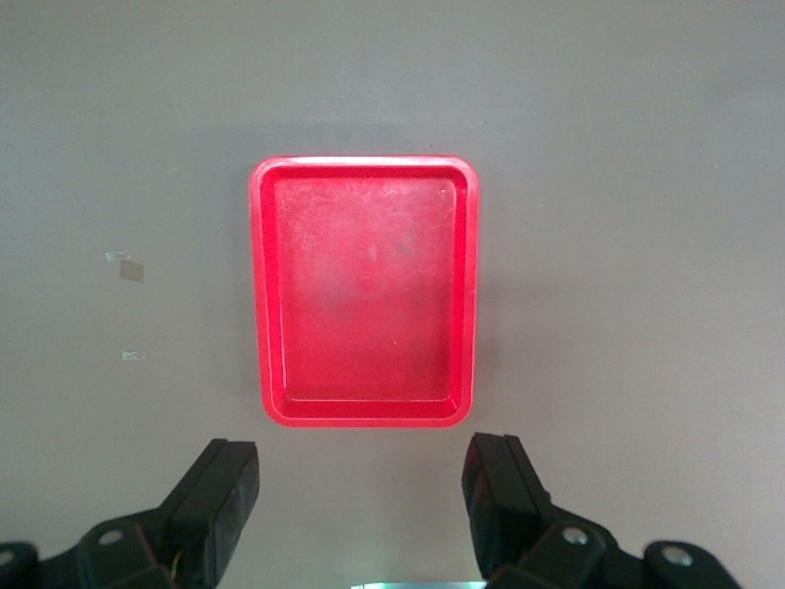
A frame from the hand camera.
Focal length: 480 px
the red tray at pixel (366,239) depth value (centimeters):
58
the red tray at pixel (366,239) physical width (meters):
0.26
